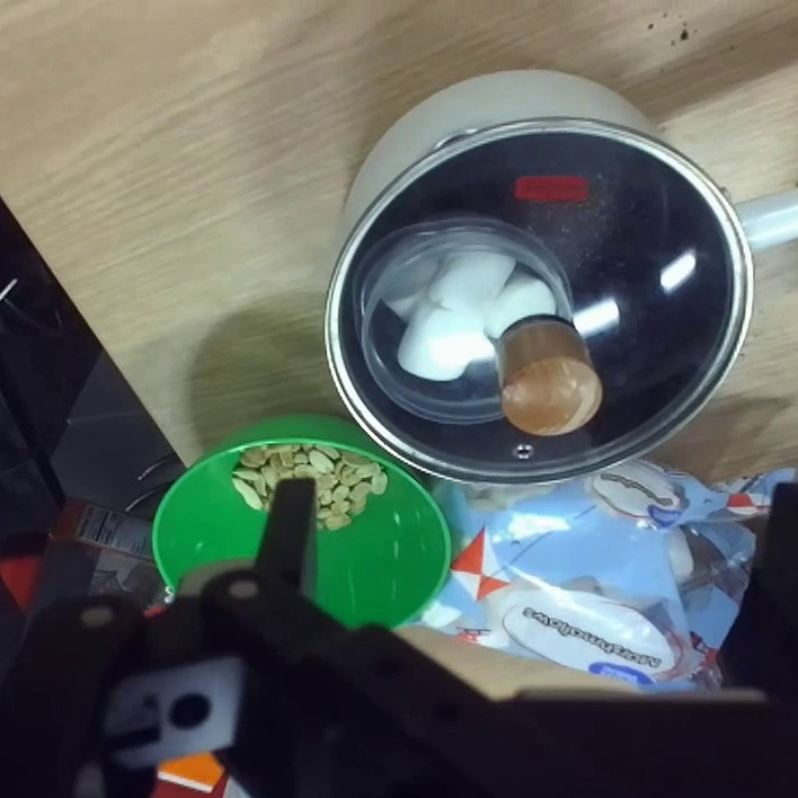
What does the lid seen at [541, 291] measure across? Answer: Around 159 mm, I'd say.
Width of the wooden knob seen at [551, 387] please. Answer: Around 32 mm, I'd say.
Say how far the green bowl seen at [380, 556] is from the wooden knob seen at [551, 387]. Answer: Roughly 217 mm in a straight line.
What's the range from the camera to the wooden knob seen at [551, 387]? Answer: Roughly 283 mm.
